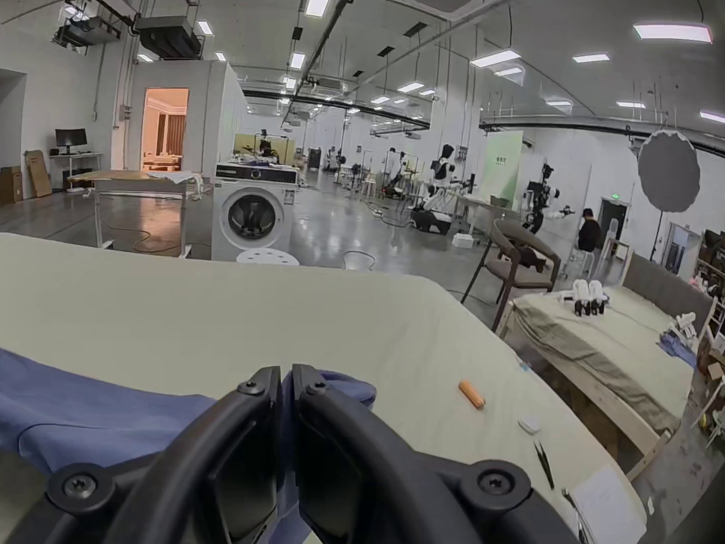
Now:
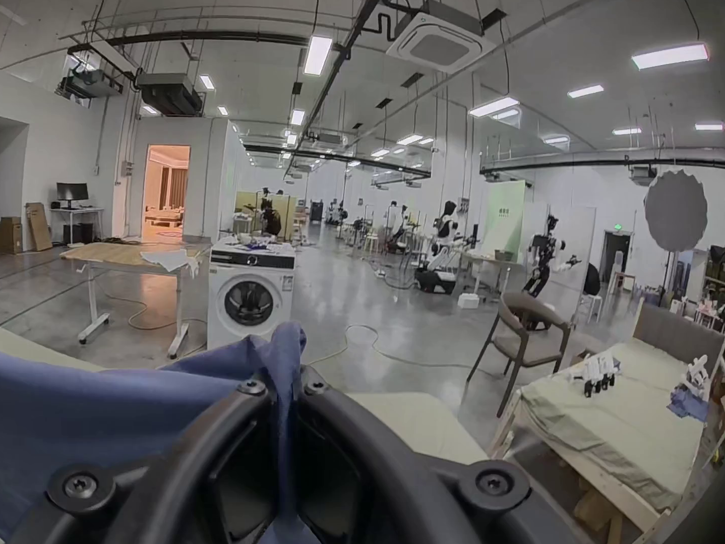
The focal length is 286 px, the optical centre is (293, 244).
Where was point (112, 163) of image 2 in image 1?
[110, 107]
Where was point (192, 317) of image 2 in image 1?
[195, 241]
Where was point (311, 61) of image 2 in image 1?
[313, 4]
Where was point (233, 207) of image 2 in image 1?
[232, 149]
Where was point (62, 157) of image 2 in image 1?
[59, 105]
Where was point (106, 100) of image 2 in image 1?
[103, 46]
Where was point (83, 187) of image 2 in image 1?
[81, 133]
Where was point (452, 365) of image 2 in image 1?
[446, 292]
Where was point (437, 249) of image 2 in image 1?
[433, 190]
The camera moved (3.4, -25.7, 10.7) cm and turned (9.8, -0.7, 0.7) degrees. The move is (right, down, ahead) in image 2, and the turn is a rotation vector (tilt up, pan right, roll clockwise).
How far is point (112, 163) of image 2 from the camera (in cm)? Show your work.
Match in image 1: (110, 107)
Lens distortion: too large to triangulate
Estimated depth ≈ 556.8 cm
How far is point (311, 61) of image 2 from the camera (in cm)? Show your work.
Match in image 1: (313, 4)
Lens distortion: too large to triangulate
Estimated depth ≈ 385.4 cm
